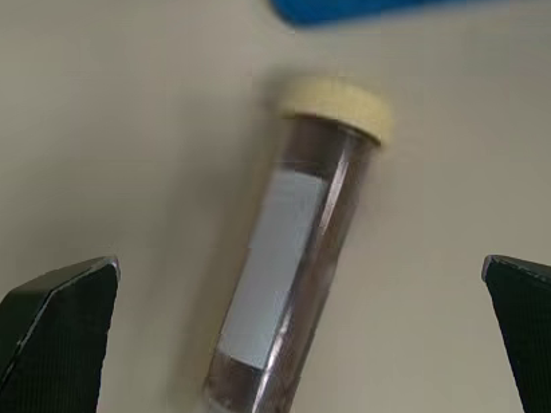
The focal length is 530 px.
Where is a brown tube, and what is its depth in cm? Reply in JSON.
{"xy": [339, 126], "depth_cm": 15.3}
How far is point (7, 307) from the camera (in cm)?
7.3
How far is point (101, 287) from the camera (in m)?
0.093
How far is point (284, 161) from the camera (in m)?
0.155
